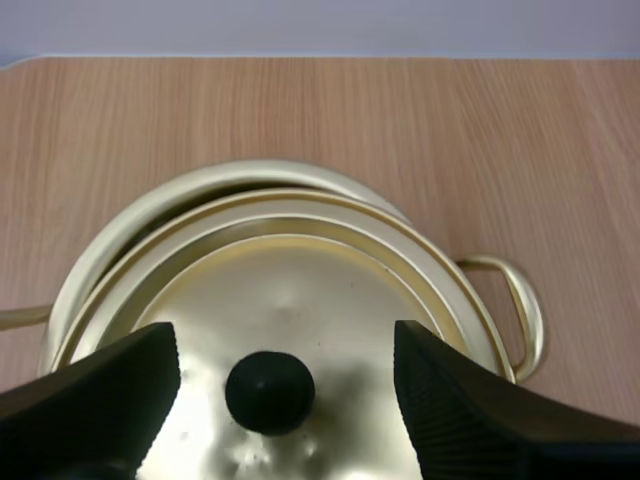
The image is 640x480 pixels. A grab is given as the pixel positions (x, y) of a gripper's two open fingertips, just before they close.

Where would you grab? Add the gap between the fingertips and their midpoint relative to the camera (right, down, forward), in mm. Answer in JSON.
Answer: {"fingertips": [[232, 457], [308, 331]], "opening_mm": 51, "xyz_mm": [-20, 56, 141]}

